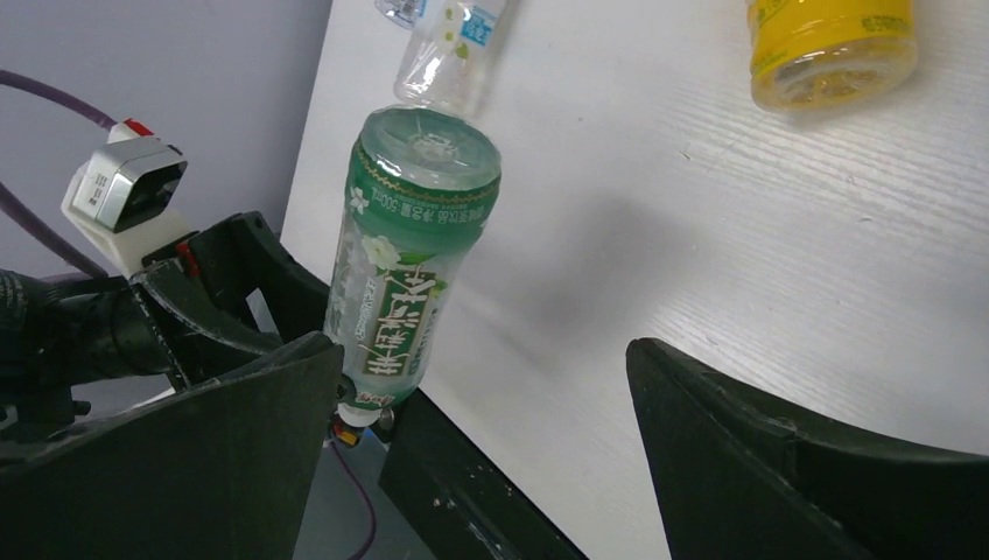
Question: If objects are stored in an array ordered by image column, with index 0 at the left, which gets index 0: the white cap near (358, 417) or the yellow bottle near (833, 46)?
Answer: the white cap

Question: Would the yellow bottle near (833, 46) be in the half of this photo touching the neighbouring image if the neighbour went on the right?
Answer: yes

Question: If someone crossed the white cap near (358, 417) over to the gripper's opposite side, would it move right or left as seen by the camera?
Answer: right

